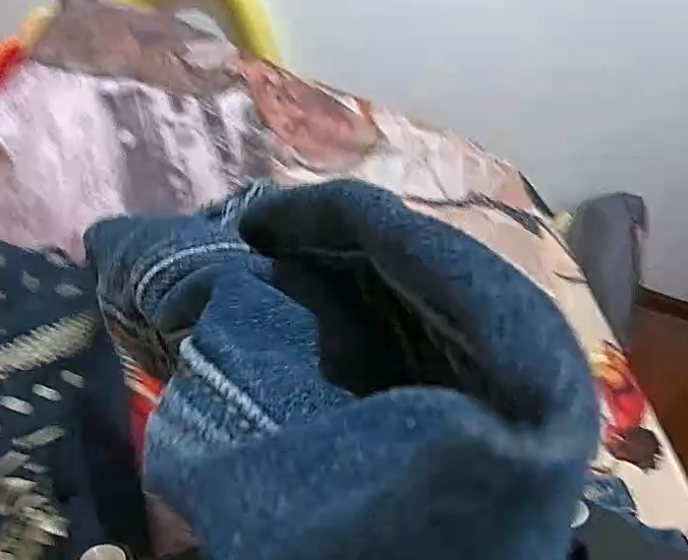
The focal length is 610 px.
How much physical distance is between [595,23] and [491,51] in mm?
276

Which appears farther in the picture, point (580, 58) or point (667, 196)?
point (667, 196)

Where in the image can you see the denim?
(386,494)

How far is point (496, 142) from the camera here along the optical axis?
151.1cm

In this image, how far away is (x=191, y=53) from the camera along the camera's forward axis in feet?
1.919

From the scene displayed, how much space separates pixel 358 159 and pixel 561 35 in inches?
37.09

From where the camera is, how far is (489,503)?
61 millimetres

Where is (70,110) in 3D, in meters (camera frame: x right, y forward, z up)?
(-0.235, 0.460, 0.137)

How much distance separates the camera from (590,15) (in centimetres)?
128.1

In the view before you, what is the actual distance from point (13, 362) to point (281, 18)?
1188 millimetres

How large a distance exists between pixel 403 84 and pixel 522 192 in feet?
2.341

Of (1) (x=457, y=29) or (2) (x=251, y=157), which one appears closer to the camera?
(2) (x=251, y=157)

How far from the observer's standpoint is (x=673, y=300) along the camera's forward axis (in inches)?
76.84

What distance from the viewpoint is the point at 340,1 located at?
1.254 meters

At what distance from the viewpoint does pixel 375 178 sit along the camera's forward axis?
66.7cm

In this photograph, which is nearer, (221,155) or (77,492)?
(77,492)

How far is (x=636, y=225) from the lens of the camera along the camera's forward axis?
150.2 centimetres

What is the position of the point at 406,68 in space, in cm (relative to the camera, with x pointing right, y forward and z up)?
(14.1, 137.1, 50.2)
